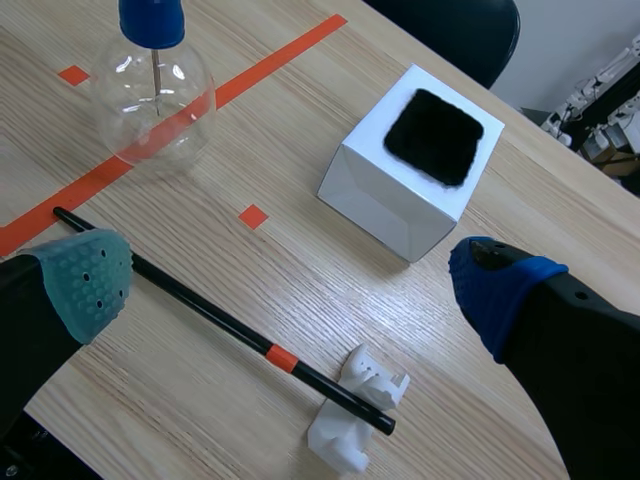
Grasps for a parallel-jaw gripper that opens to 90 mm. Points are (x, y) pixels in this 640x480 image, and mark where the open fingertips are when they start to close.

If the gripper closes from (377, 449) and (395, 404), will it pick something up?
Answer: No

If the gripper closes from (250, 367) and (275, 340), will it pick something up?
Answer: Yes

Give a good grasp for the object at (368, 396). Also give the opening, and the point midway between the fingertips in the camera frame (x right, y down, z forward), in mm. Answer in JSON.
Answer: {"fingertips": [[239, 365], [264, 328]], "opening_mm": 33, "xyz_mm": [-55, 80, 290]}

